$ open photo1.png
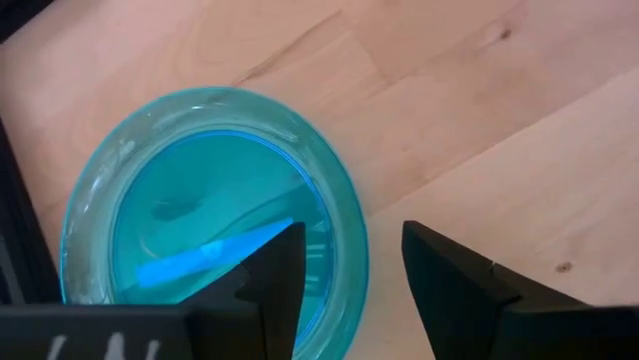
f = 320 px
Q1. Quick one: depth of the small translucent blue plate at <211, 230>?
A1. approx. 6.5 inches

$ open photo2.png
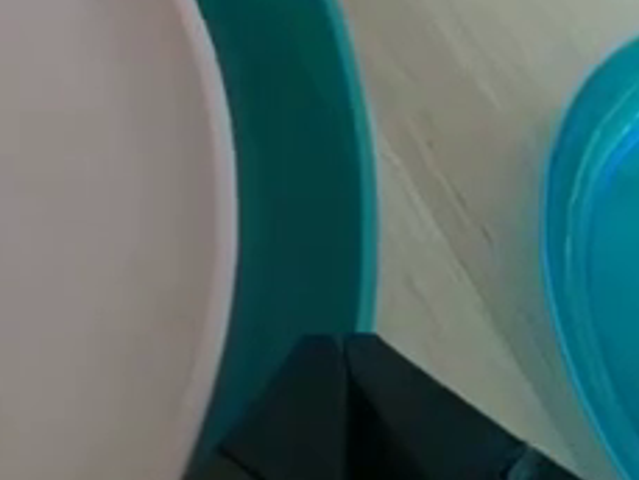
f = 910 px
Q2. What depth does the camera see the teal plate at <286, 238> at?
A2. approx. 6.0 inches

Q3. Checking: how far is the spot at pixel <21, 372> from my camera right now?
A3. approx. 5.4 inches

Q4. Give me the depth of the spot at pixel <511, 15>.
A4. approx. 9.5 inches

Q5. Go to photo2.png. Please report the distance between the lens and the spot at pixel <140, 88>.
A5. approx. 5.6 inches

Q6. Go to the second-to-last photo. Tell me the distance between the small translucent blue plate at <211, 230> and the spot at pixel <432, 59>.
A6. approx. 5.4 inches

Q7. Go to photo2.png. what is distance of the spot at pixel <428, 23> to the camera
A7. approx. 9.1 inches

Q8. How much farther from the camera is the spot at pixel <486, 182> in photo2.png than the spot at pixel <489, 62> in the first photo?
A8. 2.7 inches

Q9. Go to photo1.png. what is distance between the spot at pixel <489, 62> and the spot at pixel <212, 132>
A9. approx. 5.5 inches

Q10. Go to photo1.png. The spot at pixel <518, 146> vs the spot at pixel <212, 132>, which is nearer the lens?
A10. the spot at pixel <518, 146>

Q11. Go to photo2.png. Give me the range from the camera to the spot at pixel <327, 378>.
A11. approx. 3.6 inches

